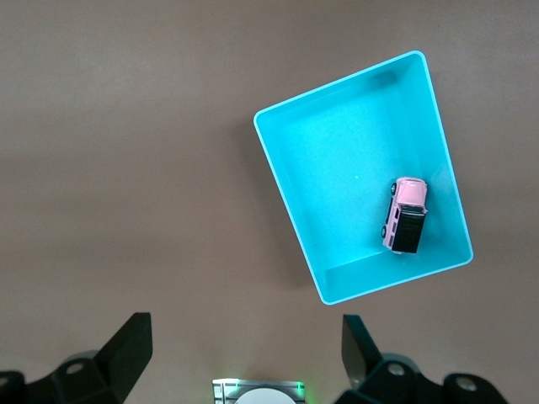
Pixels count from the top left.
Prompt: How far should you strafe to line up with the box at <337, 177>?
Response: Approximately 12.9cm to the right.

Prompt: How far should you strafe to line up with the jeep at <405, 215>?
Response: Approximately 23.0cm to the right.

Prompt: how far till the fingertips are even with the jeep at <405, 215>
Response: About 36.0cm.

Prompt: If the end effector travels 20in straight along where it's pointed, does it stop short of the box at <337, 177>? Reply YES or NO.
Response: NO.

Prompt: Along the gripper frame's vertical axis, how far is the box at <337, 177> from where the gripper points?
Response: The gripper should go 5.8cm up.

